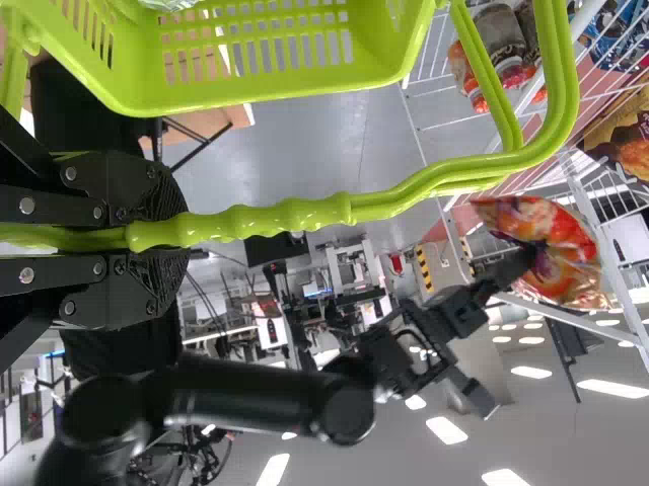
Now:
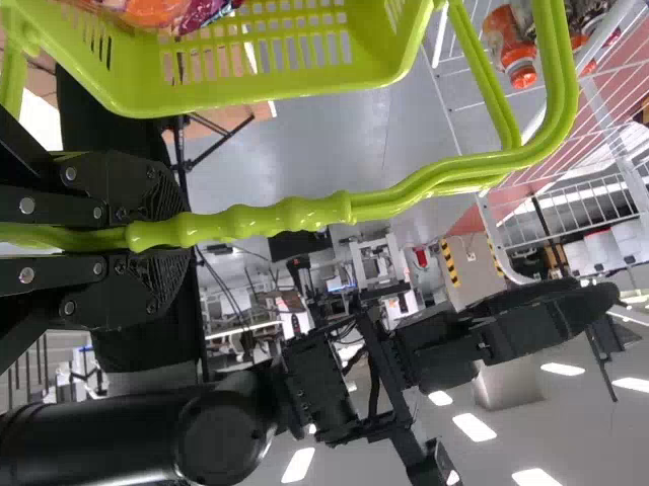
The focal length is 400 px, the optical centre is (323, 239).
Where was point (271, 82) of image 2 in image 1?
moved
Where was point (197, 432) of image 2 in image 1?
moved
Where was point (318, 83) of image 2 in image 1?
moved
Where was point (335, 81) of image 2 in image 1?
moved
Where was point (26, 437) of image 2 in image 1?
moved
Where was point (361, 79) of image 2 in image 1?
moved
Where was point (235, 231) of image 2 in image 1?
moved
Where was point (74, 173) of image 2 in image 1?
on the gripper
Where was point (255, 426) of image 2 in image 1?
moved
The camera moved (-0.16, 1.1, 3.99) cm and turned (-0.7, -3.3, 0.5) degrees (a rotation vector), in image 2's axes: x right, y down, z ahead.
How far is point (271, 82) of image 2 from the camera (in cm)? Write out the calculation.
Match in image 1: it moved, so can't triangulate
Depth by eye: about 35.9 cm
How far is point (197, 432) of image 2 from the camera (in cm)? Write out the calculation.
Match in image 1: it moved, so can't triangulate
Depth by eye: about 31.0 cm
